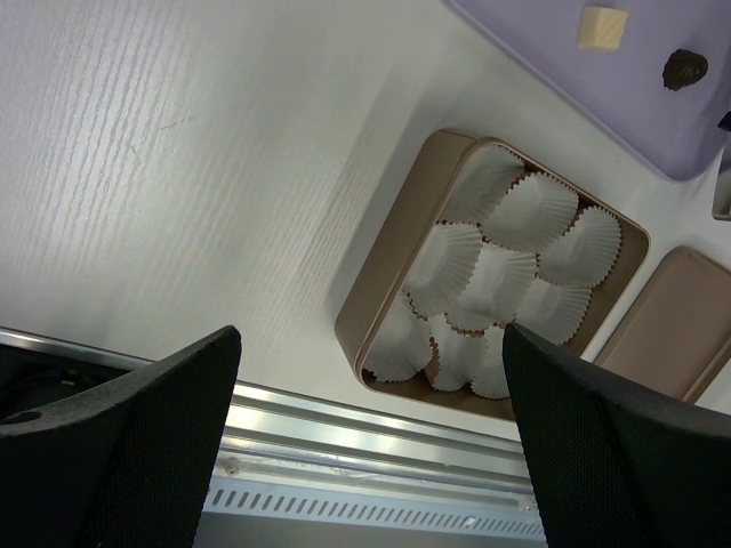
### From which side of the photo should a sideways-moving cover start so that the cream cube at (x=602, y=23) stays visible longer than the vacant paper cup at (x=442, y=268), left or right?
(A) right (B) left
B

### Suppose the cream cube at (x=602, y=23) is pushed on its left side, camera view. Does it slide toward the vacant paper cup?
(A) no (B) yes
A

